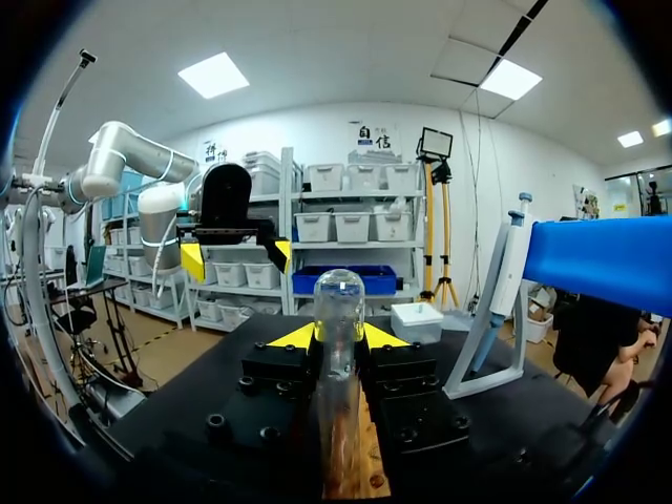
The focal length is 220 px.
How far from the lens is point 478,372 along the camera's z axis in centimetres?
30.0

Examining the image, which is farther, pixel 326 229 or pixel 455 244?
pixel 455 244

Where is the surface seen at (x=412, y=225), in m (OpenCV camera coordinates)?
(0.718, -0.204, 2.131)

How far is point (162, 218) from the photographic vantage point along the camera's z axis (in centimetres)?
29.6

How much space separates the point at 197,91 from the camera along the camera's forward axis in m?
1.584

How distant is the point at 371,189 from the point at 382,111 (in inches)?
48.60

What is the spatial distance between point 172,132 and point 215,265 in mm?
2392

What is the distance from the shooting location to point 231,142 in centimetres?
238.9

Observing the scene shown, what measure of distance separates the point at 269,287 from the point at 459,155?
252.6 cm

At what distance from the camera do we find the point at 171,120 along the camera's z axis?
2.014 meters

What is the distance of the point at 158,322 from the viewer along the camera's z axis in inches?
75.66

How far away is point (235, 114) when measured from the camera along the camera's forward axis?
2.330 m

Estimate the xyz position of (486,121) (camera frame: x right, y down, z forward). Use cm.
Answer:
(198.8, -168.8, 216.4)

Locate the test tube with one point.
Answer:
(338, 336)

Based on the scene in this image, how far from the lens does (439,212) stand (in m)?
2.185

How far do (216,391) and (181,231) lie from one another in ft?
0.904

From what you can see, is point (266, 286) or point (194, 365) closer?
point (194, 365)

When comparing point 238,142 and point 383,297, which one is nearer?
point 383,297
